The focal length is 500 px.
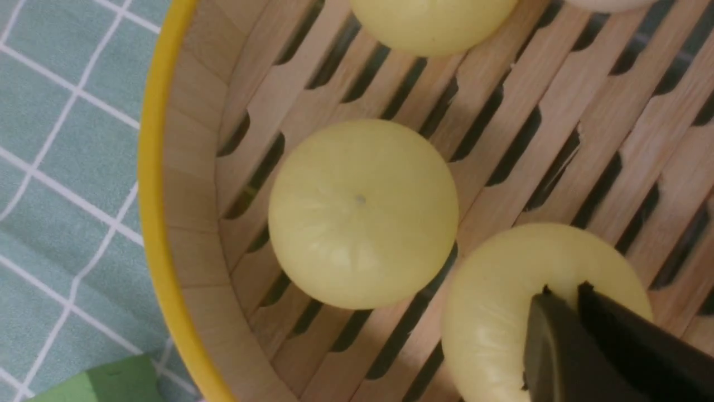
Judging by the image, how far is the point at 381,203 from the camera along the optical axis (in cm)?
13.5

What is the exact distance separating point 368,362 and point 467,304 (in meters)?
0.05

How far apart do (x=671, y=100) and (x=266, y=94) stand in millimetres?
137

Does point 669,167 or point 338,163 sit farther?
point 669,167

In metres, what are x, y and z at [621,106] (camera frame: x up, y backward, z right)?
(0.034, -0.169, 0.085)

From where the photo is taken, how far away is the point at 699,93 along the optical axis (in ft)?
0.54

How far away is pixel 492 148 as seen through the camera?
17.3cm

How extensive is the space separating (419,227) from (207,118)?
8.5cm

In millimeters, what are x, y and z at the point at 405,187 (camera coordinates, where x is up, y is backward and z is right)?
(6, -138, 10)

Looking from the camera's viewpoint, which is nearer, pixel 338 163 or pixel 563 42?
pixel 338 163

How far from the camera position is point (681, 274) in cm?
15.9

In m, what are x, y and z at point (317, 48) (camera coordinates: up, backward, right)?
(0.058, -0.180, -0.018)

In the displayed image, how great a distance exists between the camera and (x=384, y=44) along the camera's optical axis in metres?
0.17

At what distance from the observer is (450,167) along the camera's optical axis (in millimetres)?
173

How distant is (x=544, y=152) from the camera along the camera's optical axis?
0.563 ft

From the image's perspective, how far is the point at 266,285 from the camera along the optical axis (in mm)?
173

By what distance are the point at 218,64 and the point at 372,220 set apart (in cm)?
8.4

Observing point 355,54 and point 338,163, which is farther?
point 355,54

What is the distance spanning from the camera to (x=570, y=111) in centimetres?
17.2

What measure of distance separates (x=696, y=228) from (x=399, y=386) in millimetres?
108

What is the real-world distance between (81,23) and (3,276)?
11.8 centimetres
